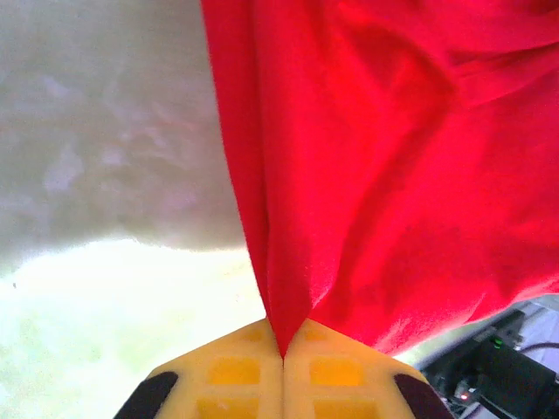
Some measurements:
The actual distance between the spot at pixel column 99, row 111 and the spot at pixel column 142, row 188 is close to 1.1 in.
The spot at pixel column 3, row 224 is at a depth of 3.9 in.
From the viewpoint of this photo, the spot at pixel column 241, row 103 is 4.7 in away.
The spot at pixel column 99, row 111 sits 4.1 in from the camera.
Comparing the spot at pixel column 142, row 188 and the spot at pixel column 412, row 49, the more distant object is the spot at pixel column 412, row 49.
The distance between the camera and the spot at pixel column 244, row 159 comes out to 4.7 in.
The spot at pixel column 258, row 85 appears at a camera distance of 4.6 in.
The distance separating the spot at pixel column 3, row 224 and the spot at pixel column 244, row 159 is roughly 2.9 in.
